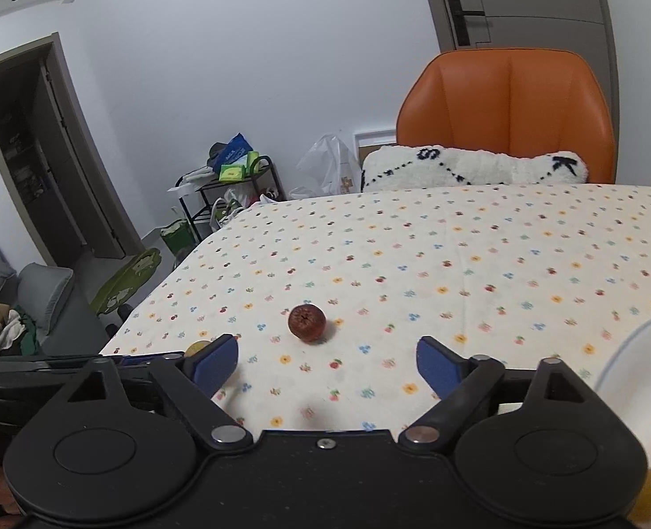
Please estimate how far point column 67, row 232 lies from point column 589, row 385.
a: 4.15 m
b: 2.13 m
a: 4.15 m
Can you measure point column 188, row 39 to point column 528, row 242?
a: 2.03 m
b: 3.90 m
a: 2.03 m
camera-to-point column 67, row 232 minus camera-to-point column 91, row 102?
a: 1.03 m
b: 2.18 m
c: 0.23 m
d: 0.48 m
a: 1.03 m
What's the length of the vector from point column 385, row 36 to point column 493, row 440?
a: 0.52 m
b: 0.92 m
c: 1.61 m
c: 1.61 m
